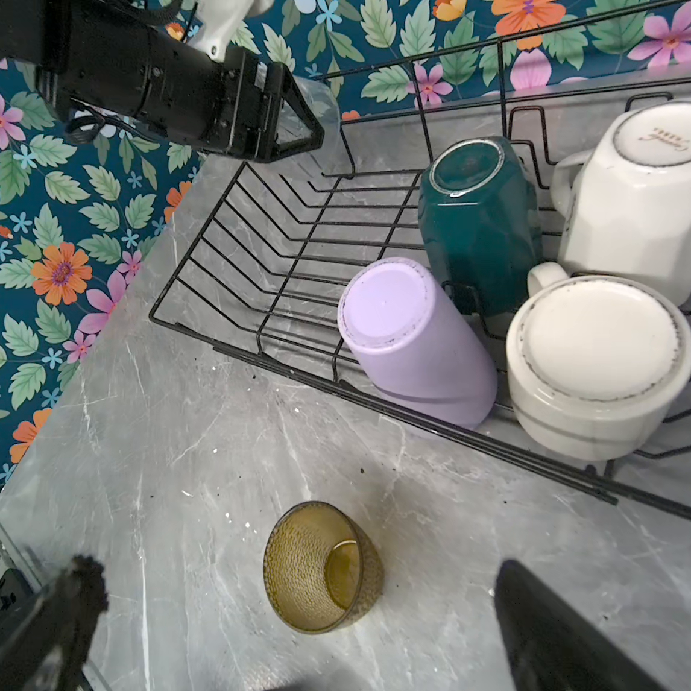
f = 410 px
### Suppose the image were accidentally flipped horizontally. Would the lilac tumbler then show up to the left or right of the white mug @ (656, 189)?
right

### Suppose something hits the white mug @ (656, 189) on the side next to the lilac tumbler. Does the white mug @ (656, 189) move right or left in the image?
right

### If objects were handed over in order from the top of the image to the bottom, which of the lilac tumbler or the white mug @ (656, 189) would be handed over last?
the lilac tumbler

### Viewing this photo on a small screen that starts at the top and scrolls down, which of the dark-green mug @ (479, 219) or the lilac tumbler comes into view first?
the dark-green mug

